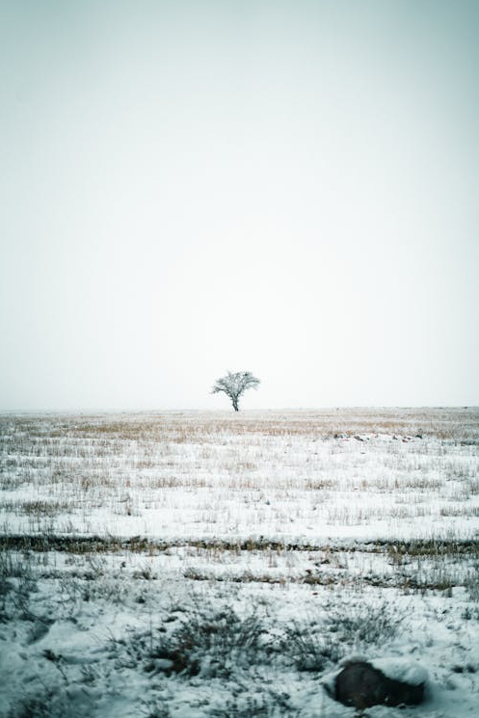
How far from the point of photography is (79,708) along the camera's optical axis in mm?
3280

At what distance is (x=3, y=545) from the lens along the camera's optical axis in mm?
7064

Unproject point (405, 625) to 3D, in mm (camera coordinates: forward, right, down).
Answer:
(4415, 1946, 3158)

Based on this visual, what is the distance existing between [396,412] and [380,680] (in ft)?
219

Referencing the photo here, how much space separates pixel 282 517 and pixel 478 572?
4.11 meters

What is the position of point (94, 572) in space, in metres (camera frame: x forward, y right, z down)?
(5.71, -2.19, 3.28)

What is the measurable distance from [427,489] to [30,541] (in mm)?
11181

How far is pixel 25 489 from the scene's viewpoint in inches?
463

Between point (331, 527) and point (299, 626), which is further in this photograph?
point (331, 527)

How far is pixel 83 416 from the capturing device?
57.9m

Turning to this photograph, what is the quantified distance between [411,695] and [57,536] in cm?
675

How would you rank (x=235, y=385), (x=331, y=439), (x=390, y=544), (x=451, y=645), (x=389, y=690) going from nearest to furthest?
(x=389, y=690) → (x=451, y=645) → (x=390, y=544) → (x=331, y=439) → (x=235, y=385)

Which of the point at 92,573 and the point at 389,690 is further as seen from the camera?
the point at 92,573

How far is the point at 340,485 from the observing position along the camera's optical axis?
1252 cm

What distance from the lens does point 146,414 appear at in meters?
69.9

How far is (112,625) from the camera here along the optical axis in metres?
4.37

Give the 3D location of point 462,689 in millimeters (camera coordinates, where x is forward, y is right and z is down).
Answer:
(3531, 2092, 3125)

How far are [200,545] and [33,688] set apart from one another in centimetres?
404

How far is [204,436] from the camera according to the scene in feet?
91.0

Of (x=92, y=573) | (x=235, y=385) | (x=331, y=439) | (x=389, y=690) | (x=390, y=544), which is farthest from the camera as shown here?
(x=235, y=385)

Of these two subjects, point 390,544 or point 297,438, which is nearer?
point 390,544

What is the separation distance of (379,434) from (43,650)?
88.0 ft

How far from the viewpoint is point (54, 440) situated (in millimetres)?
23887
